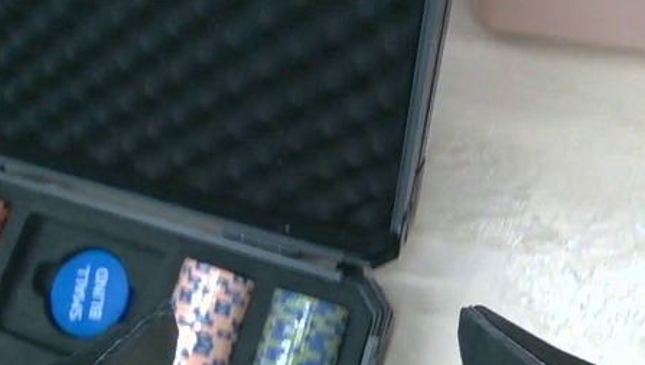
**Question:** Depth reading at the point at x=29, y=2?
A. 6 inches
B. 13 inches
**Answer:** B. 13 inches

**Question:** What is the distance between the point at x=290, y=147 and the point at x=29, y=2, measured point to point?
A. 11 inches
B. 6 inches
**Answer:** B. 6 inches

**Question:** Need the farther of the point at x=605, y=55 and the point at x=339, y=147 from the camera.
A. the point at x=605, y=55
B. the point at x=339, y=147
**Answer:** A. the point at x=605, y=55

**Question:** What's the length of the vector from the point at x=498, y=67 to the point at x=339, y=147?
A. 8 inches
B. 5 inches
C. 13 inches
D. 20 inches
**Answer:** B. 5 inches

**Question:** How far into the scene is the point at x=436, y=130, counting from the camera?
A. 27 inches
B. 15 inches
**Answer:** B. 15 inches

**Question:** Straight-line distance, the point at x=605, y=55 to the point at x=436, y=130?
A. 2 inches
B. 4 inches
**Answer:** B. 4 inches

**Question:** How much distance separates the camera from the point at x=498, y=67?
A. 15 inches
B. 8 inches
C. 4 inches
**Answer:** A. 15 inches

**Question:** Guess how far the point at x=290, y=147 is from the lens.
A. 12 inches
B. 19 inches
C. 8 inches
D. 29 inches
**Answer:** A. 12 inches

